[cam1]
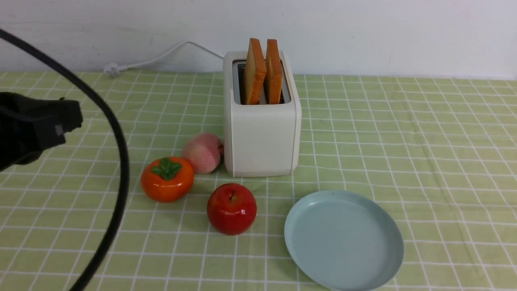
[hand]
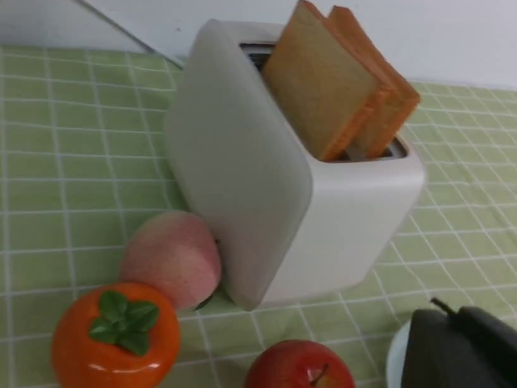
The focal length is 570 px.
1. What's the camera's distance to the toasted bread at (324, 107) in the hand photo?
~16.0 in
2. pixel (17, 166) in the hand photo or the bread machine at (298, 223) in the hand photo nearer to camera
the bread machine at (298, 223) in the hand photo
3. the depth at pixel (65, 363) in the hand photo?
~13.5 in
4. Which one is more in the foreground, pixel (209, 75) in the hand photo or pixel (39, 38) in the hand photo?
pixel (209, 75) in the hand photo
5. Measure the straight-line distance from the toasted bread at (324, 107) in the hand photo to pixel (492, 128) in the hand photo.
~23.5 in
